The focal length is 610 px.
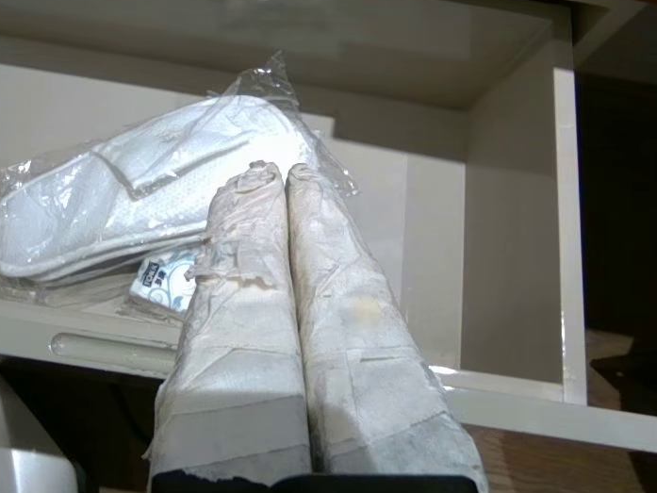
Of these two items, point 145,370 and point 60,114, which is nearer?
point 145,370

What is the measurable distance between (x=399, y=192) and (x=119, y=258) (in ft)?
0.834

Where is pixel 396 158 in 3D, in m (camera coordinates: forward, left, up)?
(0.568, -0.060, 0.080)

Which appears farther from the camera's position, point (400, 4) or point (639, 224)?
point (639, 224)

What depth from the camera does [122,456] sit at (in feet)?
2.638

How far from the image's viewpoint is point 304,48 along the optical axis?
0.508m

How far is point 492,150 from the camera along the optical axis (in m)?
0.530

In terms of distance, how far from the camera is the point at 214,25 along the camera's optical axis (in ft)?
1.577

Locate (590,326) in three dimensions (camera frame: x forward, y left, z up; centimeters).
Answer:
(99.6, -39.1, -12.0)

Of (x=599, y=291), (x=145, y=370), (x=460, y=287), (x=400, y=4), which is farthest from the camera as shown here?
(x=599, y=291)

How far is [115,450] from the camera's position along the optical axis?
0.804 metres

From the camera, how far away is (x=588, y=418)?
0.390m

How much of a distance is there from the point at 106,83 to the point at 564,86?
1.229ft

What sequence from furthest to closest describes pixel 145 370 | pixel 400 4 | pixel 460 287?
pixel 460 287, pixel 400 4, pixel 145 370

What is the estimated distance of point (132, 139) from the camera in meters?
0.456

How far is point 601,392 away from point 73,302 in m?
0.817

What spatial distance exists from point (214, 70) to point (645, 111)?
0.873 metres

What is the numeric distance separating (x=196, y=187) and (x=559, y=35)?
0.929 ft

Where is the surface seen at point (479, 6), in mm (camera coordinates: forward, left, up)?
(440, -104, 169)

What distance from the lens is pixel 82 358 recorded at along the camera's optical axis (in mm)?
317

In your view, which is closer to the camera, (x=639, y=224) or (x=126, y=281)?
(x=126, y=281)

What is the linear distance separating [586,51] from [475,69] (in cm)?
8.2

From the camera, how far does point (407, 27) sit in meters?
0.470
